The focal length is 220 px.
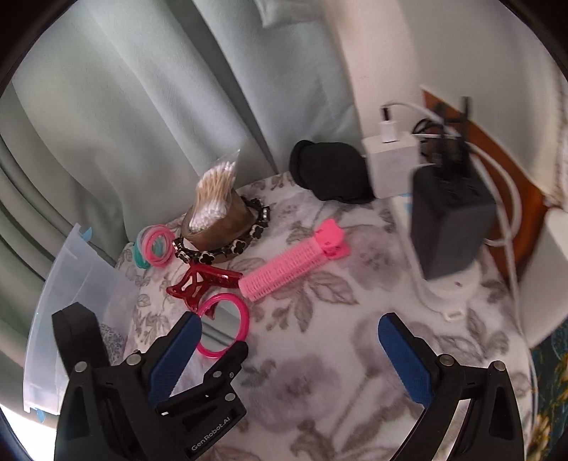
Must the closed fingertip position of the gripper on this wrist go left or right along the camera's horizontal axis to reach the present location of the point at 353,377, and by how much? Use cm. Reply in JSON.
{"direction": "right", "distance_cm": 4.7}

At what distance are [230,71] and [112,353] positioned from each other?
1.363 ft

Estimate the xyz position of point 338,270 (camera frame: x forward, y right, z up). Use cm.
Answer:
(18.9, 4.6, -2.0)

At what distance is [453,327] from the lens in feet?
0.385

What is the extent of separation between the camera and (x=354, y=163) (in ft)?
0.662

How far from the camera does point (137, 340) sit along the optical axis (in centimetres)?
24.8

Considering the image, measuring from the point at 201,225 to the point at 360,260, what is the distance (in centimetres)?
17.3

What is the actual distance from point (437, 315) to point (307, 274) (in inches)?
4.72

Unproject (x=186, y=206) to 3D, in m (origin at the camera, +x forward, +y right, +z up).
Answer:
(0.350, -0.174, 0.073)

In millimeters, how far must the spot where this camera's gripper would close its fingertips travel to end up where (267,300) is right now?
76

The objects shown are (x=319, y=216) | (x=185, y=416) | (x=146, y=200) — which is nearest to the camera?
(x=185, y=416)

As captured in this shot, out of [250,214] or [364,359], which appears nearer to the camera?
[364,359]

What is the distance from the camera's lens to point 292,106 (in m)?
0.218

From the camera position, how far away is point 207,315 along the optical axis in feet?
0.720

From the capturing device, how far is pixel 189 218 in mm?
262

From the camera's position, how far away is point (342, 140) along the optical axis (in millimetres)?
269

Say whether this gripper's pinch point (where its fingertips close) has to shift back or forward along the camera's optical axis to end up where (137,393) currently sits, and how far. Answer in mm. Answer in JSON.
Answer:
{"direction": "back", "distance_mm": 84}

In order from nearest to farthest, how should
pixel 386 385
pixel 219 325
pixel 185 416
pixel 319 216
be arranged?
pixel 185 416, pixel 386 385, pixel 219 325, pixel 319 216

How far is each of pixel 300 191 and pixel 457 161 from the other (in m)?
0.214

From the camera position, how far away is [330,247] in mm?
182

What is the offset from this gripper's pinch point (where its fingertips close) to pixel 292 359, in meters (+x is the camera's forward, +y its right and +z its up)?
(0.029, 0.004, -0.052)

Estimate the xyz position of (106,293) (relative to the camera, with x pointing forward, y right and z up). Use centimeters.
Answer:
(24.8, -27.9, -7.0)

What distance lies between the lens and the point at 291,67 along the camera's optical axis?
17.7 cm

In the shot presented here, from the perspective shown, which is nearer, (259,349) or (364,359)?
(364,359)

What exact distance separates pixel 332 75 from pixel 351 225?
182mm

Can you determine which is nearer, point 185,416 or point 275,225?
point 185,416

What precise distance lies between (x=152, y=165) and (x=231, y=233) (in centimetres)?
19.0
